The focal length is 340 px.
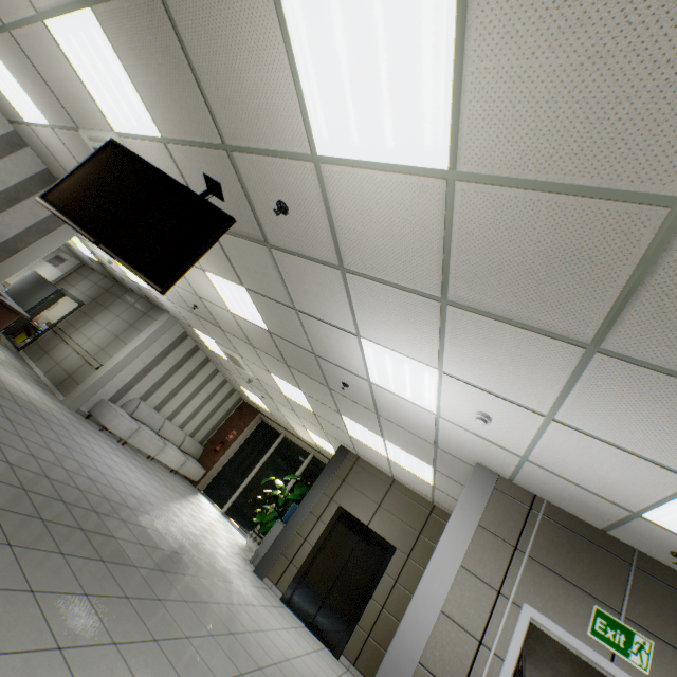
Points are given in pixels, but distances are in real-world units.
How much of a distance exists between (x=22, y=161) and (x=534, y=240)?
8521mm

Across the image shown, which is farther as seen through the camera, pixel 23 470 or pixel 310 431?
pixel 310 431

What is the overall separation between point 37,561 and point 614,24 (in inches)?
184

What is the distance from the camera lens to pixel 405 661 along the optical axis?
11.3ft

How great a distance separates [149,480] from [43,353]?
5395mm

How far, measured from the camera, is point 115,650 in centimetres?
247

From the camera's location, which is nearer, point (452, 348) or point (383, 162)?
point (383, 162)

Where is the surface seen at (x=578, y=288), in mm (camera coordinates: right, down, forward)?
(1369, -287, 1935)

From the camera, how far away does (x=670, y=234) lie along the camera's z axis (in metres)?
1.51

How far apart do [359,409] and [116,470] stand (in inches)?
193

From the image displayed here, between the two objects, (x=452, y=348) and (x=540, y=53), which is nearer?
(x=540, y=53)

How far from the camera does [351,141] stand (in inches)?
83.4

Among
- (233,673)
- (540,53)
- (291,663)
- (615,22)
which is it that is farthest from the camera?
(291,663)

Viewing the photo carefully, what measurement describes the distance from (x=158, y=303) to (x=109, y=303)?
2422 mm

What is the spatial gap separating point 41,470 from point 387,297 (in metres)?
4.71

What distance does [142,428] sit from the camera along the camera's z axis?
30.1 ft

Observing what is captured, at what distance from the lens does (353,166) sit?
2264mm

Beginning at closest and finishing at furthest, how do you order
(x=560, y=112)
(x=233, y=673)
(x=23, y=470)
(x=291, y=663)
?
(x=560, y=112) < (x=233, y=673) < (x=23, y=470) < (x=291, y=663)

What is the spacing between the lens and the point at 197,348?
10758 millimetres

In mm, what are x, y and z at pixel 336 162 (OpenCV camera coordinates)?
(-11, -1208, 2322)

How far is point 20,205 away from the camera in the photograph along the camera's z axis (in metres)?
6.36

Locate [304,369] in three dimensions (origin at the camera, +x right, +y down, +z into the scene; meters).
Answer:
(-0.61, 0.56, 6.02)

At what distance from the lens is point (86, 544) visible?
11.3 feet
